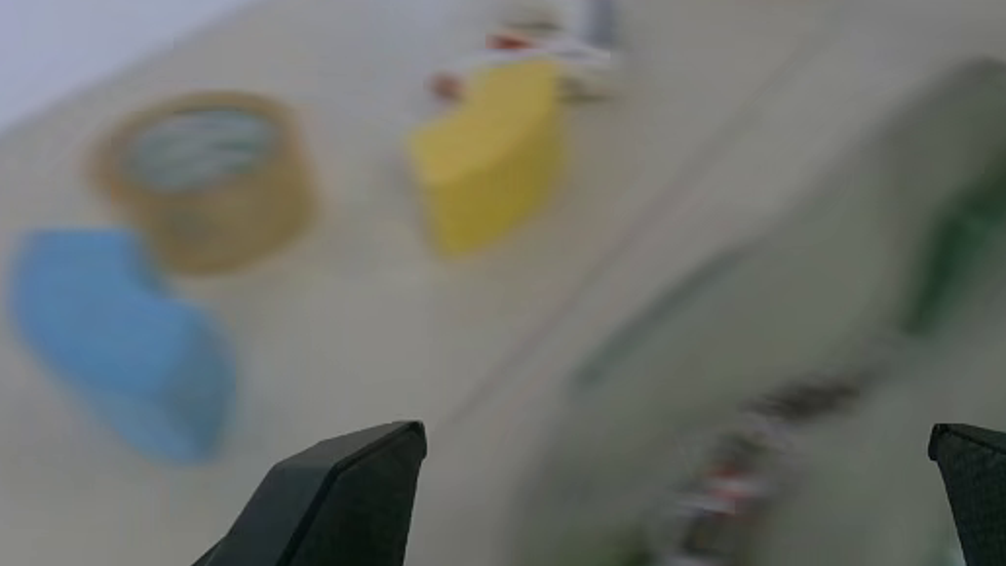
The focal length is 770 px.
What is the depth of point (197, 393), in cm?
32.3
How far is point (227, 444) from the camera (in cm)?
33.7
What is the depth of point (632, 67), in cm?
51.0
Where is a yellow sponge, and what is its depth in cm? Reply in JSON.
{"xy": [486, 162], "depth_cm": 38.6}
